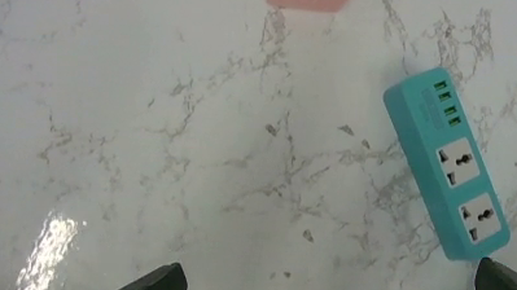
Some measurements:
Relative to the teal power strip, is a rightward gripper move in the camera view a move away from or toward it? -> toward
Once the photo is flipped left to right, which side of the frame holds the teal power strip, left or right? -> left
